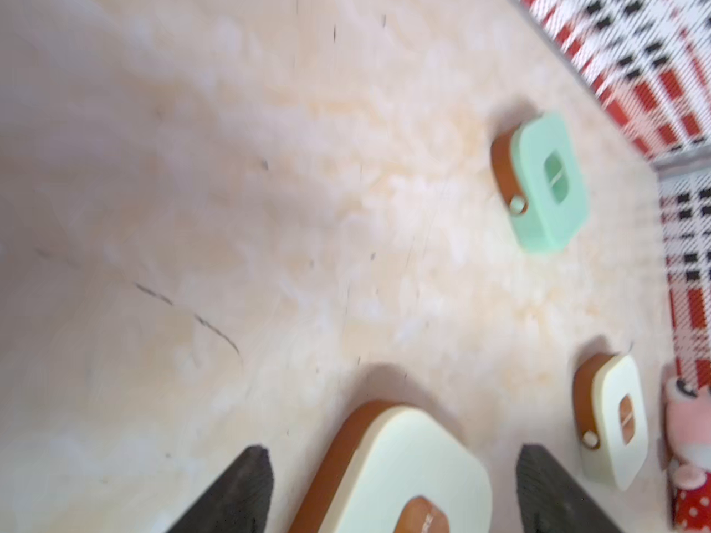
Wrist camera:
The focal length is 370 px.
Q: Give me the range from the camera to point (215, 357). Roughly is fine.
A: ~16 cm
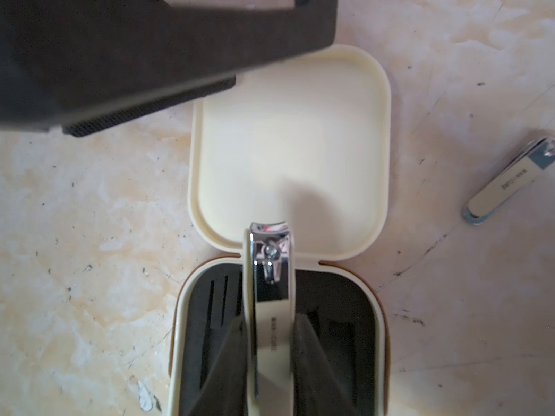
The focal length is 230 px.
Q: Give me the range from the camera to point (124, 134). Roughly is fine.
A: ~16 cm
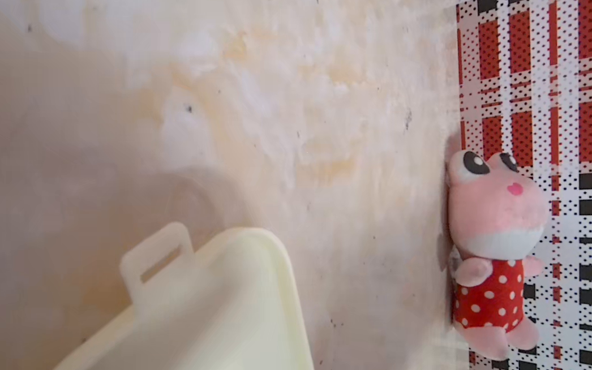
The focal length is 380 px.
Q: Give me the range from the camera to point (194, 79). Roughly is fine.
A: ~14 cm
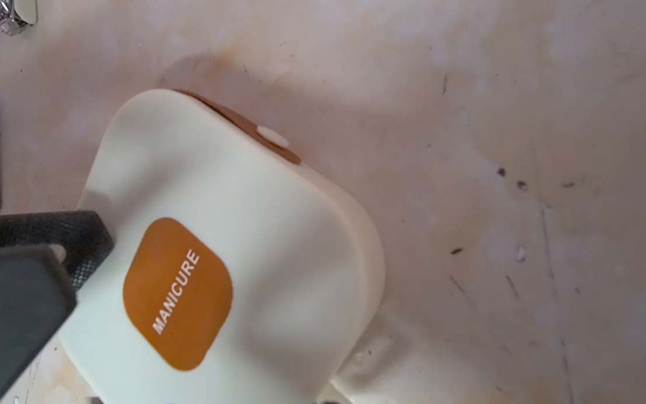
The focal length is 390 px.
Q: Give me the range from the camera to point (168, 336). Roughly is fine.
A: ~12 cm
